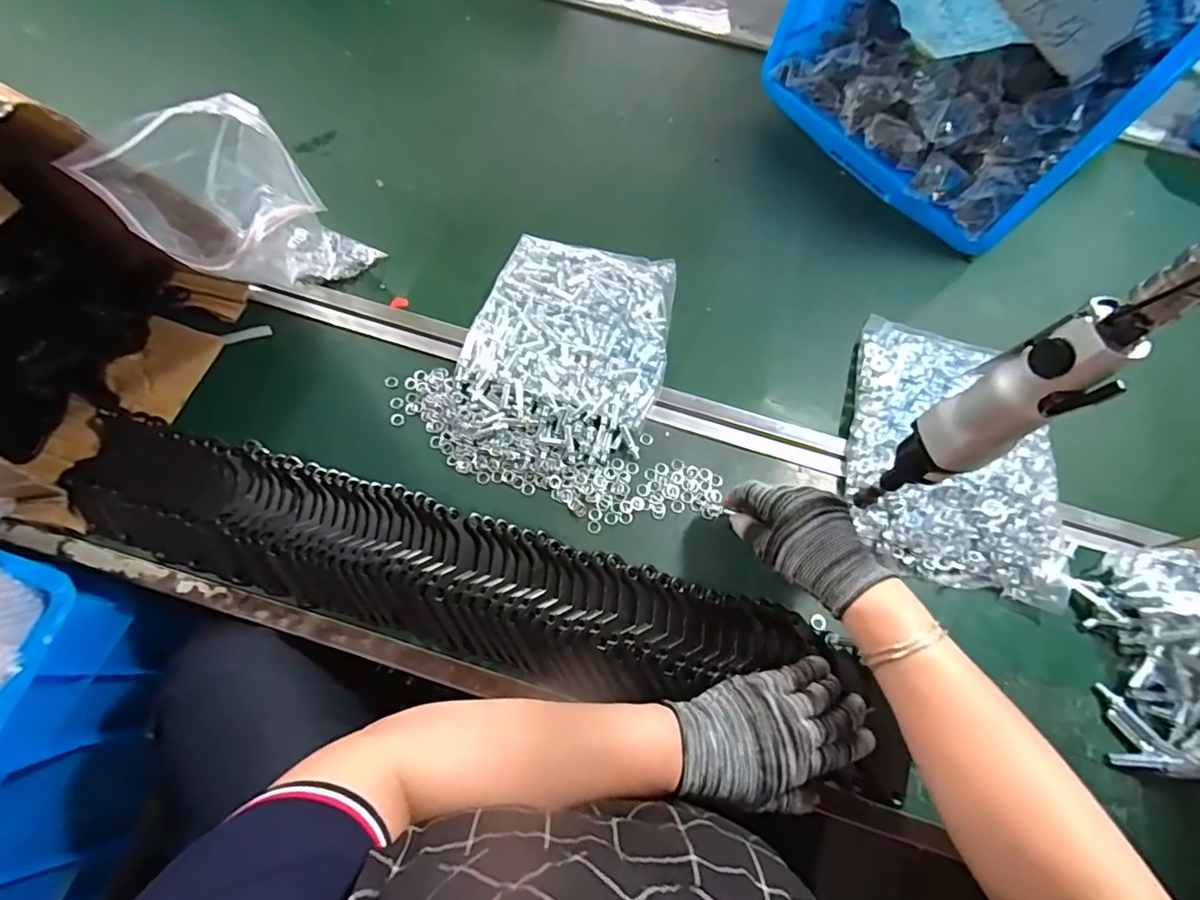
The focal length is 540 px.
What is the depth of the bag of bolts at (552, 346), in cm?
56.2
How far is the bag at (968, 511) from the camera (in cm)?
52.8
